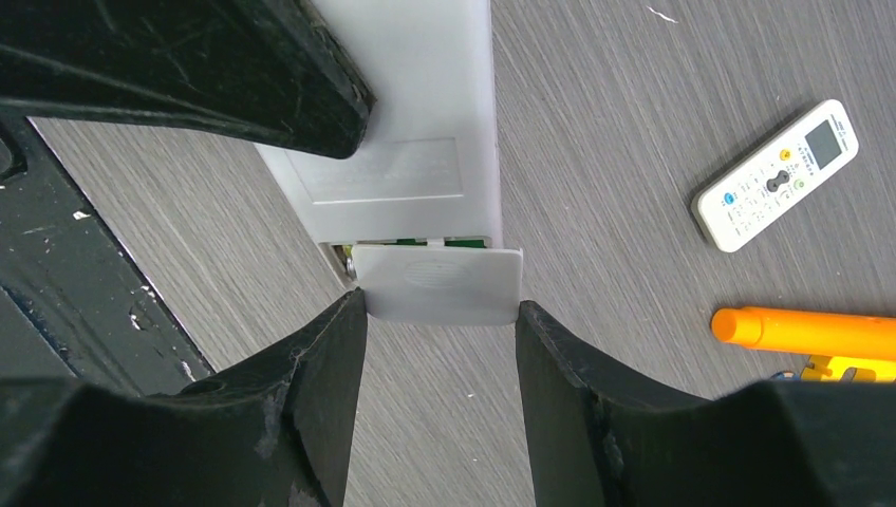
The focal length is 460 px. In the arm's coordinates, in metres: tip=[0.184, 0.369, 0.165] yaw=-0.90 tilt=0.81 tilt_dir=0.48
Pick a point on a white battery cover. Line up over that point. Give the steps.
White battery cover: at (437, 283)
Going straight down, the gripper lands at: (441, 306)
Error right in the image: about -0.003 m
Error up in the image: about 0.010 m
Image right, in the arm's axes = (cos(yaw), sin(yaw)) = (cos(-0.90), sin(-0.90)) = (0.622, -0.783)
Image up, in the arm's axes = (-sin(yaw), cos(yaw)) = (0.783, 0.622)
Move = error right * image right + error up * image up = -0.003 * (0.622, -0.783) + 0.010 * (0.783, 0.622) = (0.006, 0.009) m
New position = tip + move = (0.184, 0.369) + (0.006, 0.009) = (0.190, 0.378) m
Distance to move = sqrt(0.006^2 + 0.009^2) = 0.011 m
Lined up already (within 0.02 m)? 0.011 < 0.02, so yes
